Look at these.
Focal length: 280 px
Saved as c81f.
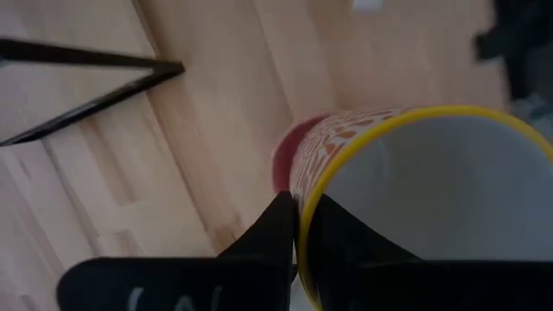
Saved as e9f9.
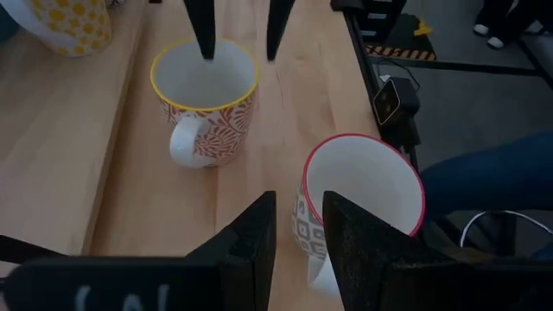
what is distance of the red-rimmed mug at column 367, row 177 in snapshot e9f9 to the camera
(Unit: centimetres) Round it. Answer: 21 cm
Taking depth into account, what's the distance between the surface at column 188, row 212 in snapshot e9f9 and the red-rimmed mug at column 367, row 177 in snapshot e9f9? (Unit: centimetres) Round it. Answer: 17 cm
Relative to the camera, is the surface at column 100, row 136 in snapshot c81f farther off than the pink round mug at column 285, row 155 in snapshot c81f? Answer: yes
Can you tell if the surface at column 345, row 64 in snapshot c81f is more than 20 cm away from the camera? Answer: yes
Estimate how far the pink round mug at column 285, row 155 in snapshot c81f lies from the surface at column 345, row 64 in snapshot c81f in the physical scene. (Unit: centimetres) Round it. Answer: 14 cm
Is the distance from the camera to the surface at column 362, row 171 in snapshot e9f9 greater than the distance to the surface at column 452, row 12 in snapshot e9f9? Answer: no
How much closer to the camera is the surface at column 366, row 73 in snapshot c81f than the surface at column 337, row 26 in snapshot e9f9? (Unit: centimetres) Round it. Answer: 19 cm
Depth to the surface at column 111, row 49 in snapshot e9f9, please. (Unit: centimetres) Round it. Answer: 31 cm
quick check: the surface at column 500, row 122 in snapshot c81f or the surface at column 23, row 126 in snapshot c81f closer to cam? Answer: the surface at column 500, row 122 in snapshot c81f
